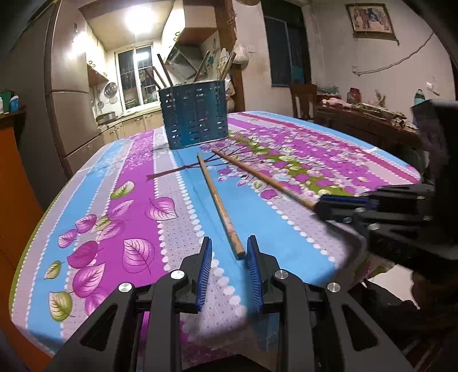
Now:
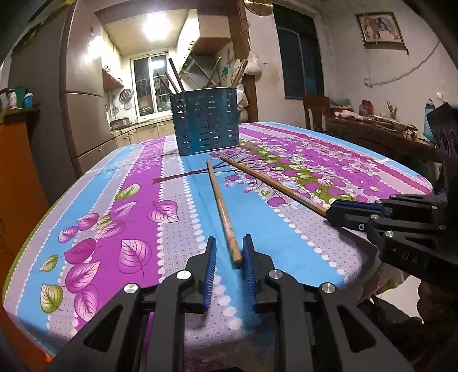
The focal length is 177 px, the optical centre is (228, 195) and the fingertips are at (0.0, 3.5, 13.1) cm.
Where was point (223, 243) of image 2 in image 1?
[223, 236]
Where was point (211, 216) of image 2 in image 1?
[208, 210]
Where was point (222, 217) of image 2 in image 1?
[219, 211]
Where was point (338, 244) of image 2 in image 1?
[328, 235]
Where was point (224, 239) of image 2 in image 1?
[224, 233]
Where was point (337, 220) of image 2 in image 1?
[324, 214]
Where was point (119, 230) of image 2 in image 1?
[119, 230]
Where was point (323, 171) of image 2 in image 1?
[312, 162]
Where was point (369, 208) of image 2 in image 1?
[355, 201]
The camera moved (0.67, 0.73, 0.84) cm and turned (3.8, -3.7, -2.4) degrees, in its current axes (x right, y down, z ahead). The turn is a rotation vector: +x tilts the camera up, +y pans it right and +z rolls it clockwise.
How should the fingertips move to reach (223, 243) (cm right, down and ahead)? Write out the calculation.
Match in image 1: (223, 236)
Lens distortion: small
Without the rotation = (223, 236) rotated by (-3.8, 3.7, 2.4) degrees = (232, 249)
Shift in x = 232 - 223 = 9 px, too small to triangulate
Depth ≈ 13.9 cm
Right of the camera = (x - centre x) · depth / focal length = (223 - 228) · 13.9 / 177 = -0.4 cm
Down from the camera = (y - centre y) · depth / focal length = (243 - 195) · 13.9 / 177 = 3.8 cm
From the fingertips = (right, down, depth) - fingertips = (-0.4, 3.8, 13.9) - (0.0, 3.5, 13.1) = (-0.4, 0.3, 0.8) cm
Between the fingers? maybe
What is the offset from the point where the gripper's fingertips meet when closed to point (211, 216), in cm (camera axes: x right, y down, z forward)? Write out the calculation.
Match in image 1: (208, 210)
Lens distortion: small
Without the rotation = (208, 210) rotated by (-3.8, 3.7, 2.4) degrees = (219, 221)
Shift in x = 219 - 211 = 8 px, too small to triangulate
Depth ≈ 17.1 cm
Right of the camera = (x - centre x) · depth / focal length = (211 - 228) · 17.1 / 177 = -1.6 cm
Down from the camera = (y - centre y) · depth / focal length = (216 - 195) · 17.1 / 177 = 2.0 cm
From the fingertips = (right, down, depth) - fingertips = (-1.6, 2.0, 17.1) - (0.0, 3.5, 13.1) = (-1.6, -1.5, 4.0) cm
Between the fingers? no
